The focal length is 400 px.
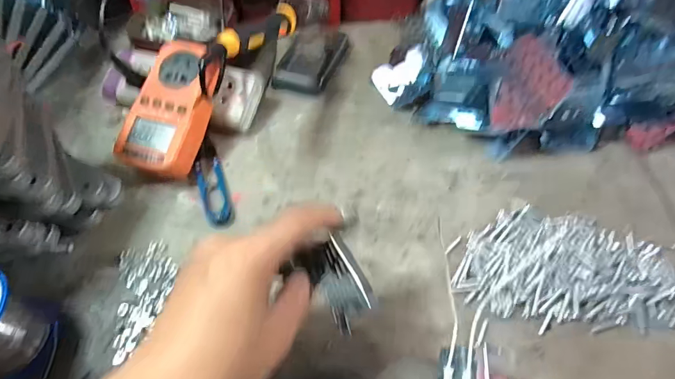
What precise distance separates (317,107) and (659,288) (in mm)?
334

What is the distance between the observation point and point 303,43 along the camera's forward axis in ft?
1.584

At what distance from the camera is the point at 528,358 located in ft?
0.910

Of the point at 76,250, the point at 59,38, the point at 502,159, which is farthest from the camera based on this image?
the point at 59,38

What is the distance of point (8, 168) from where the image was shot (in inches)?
10.69

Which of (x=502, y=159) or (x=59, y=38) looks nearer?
(x=502, y=159)

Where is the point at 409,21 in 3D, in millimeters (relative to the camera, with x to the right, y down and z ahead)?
(86, -202, 482)

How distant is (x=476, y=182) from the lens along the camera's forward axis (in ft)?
1.206

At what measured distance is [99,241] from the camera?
1.134 ft

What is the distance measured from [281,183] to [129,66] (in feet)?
0.707

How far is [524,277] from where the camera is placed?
30.0cm

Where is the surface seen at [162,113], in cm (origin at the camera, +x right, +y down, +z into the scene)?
(-16.1, -7.0, 36.7)

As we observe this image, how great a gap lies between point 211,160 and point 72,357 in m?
0.197

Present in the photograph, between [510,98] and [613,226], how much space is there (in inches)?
5.33

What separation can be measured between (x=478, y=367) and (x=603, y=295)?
0.145 m

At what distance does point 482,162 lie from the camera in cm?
38.1

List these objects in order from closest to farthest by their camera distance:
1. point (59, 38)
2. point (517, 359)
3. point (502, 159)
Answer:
point (517, 359) → point (502, 159) → point (59, 38)

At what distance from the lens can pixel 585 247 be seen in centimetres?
31.0

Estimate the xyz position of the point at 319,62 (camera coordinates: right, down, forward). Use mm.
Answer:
(-21, -147, 462)

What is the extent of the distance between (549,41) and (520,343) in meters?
0.296

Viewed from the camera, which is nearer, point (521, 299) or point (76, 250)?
point (521, 299)

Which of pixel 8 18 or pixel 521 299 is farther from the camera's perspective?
pixel 8 18

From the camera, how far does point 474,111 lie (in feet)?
1.340
